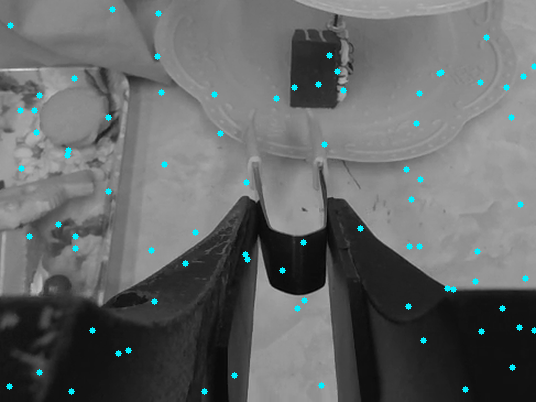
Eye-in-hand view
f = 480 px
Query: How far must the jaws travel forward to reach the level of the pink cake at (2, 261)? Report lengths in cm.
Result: 2.5 cm.
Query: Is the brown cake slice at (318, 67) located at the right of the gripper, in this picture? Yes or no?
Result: Yes.
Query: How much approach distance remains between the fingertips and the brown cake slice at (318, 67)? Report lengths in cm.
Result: 15.2 cm.
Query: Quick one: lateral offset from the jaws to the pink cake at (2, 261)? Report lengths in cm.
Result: Left by 14.8 cm.
